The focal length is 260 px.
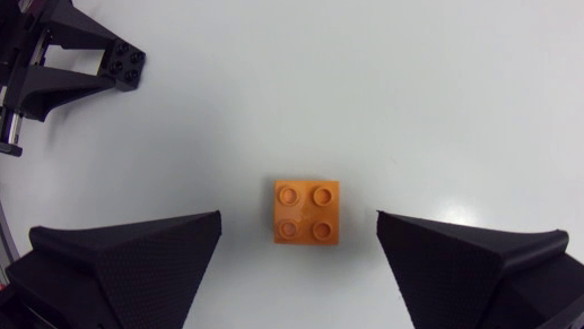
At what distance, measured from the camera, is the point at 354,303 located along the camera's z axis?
13.0 centimetres

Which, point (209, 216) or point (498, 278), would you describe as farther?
point (209, 216)

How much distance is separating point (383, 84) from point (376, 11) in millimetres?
59

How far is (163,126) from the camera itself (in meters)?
0.161

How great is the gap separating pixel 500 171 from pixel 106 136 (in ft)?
0.952

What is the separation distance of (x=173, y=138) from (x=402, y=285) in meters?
0.156

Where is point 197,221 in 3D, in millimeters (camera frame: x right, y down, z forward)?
(-36, 21, 90)

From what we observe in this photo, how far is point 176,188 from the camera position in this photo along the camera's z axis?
0.154 m

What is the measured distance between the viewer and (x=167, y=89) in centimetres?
16.5

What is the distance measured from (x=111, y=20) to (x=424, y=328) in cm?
34.4

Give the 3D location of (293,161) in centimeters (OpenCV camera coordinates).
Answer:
(0.1, -0.2, 14.5)

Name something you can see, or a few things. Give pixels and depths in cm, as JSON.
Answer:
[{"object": "white desk", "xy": [426, 87], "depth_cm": 14.0}]

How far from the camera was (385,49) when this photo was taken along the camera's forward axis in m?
0.147

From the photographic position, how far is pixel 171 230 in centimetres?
7.1

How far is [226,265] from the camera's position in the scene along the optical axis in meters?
0.143

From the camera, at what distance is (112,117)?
0.171 meters

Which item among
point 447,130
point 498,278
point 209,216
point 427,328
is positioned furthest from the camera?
point 447,130

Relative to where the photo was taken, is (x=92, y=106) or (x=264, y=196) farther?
(x=92, y=106)
